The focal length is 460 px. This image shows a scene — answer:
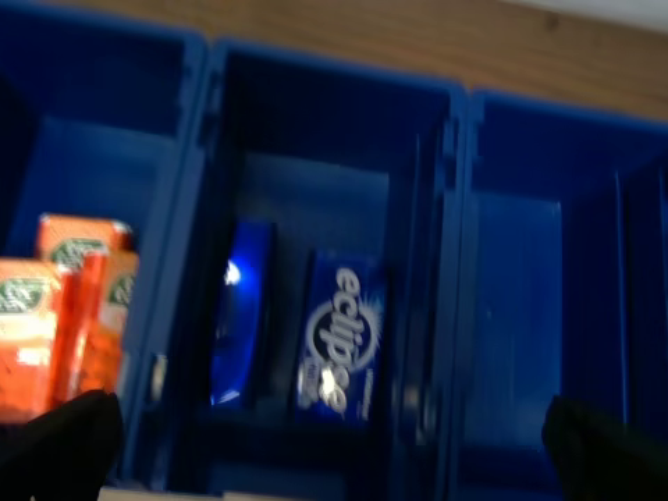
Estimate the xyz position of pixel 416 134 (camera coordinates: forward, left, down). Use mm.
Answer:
(205, -37, -52)

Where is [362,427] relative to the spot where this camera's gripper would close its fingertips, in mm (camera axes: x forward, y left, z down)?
(100, -12, 46)

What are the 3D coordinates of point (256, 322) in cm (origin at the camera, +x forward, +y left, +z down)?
(18.5, 3.1, 2.9)

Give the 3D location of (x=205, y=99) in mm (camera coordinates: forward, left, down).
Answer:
(162, 46, -54)

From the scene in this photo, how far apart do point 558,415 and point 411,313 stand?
0.09 meters

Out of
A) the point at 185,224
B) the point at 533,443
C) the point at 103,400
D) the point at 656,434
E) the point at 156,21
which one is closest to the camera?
the point at 103,400

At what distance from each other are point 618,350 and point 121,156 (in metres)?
0.26

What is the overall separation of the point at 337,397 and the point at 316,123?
0.12m

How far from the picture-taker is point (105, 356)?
0.19 metres

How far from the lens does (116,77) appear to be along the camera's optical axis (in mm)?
191

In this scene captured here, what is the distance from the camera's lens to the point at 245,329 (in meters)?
0.18

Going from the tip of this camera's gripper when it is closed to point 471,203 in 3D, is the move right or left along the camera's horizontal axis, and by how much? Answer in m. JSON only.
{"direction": "right", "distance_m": 0.050}

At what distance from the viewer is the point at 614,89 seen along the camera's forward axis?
0.29 meters

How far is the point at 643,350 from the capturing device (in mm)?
191

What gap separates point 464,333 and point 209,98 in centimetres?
12.3

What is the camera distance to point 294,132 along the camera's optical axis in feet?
0.71

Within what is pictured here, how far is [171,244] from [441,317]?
0.305 ft

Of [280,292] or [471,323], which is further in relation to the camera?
[280,292]

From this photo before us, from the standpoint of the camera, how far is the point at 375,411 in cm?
20.1

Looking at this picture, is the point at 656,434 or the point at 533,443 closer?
the point at 656,434

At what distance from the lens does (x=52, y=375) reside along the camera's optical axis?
0.18 meters

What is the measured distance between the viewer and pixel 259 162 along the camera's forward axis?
23.8 centimetres

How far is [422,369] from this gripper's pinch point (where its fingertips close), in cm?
7.0

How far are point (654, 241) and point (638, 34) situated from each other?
0.19m

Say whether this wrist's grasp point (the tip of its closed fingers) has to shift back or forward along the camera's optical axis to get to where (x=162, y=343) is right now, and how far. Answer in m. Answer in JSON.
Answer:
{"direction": "forward", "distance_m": 0.041}

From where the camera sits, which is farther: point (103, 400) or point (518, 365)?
point (518, 365)

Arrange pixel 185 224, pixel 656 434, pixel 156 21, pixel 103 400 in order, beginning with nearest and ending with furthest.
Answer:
pixel 103 400 < pixel 185 224 < pixel 656 434 < pixel 156 21
